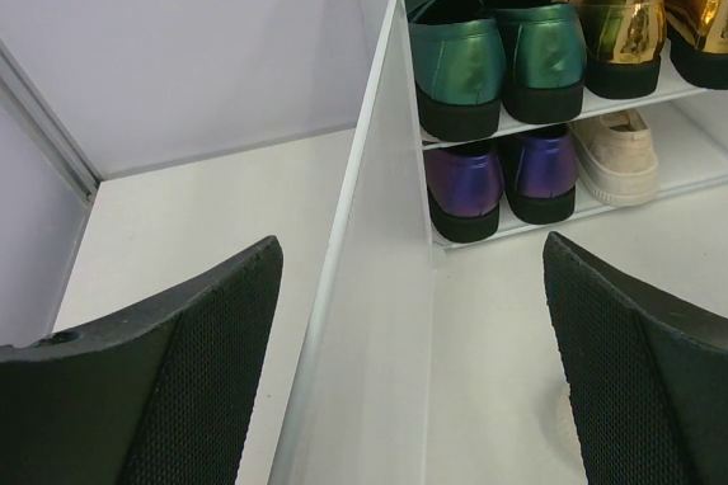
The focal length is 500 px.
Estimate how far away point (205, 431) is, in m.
0.095
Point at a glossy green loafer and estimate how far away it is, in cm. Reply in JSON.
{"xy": [459, 59], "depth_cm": 41.4}
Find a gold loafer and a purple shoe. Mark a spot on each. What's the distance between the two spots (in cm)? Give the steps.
Gold loafer: at (718, 14), depth ≈ 45.2 cm
Purple shoe: at (538, 160), depth ≈ 51.9 cm
Offset across the image ≈ 19.9 cm
Depth offset = 51.9 - 45.2 = 6.7 cm
Straight-line distance = √(offset across the image² + depth offset²) = √(19.9² + 6.7²) = 21.0 cm
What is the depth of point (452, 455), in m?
0.413
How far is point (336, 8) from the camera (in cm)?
64.7
